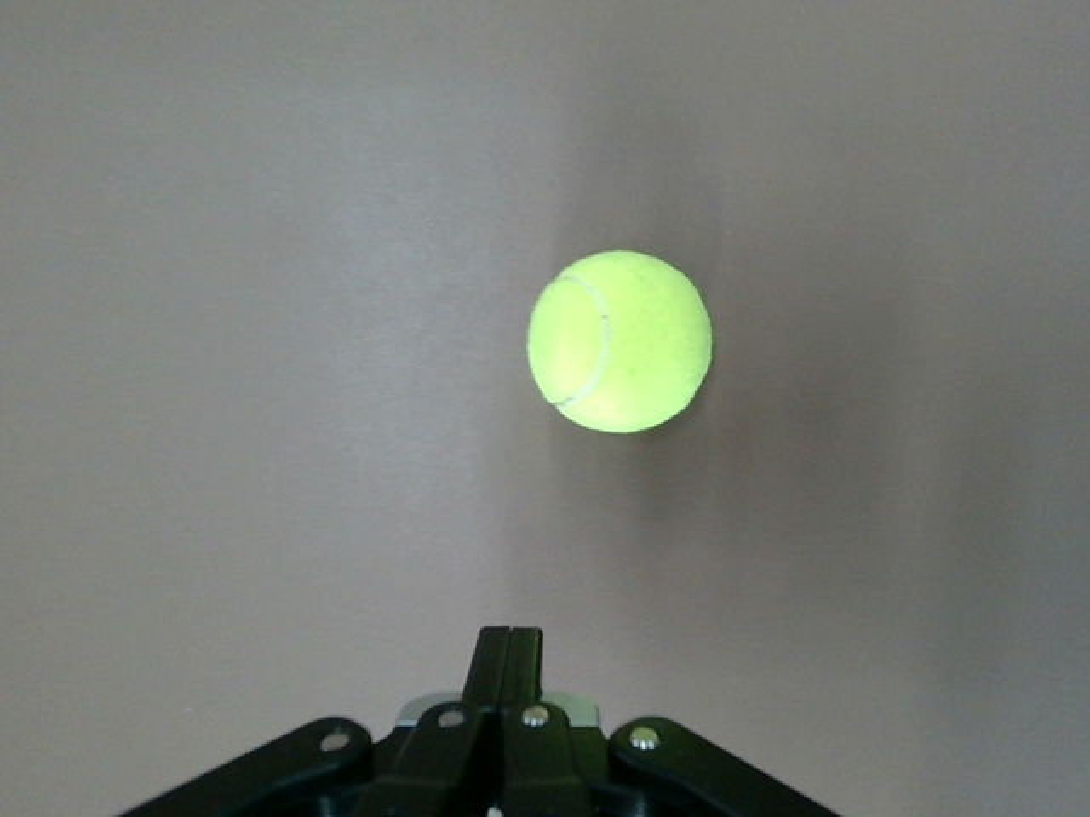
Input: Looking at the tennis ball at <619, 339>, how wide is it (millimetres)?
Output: The tennis ball at <619, 339> has a width of 62 mm.
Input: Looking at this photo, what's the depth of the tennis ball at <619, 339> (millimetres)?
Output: From where the picture was taken, the tennis ball at <619, 339> is about 205 mm away.
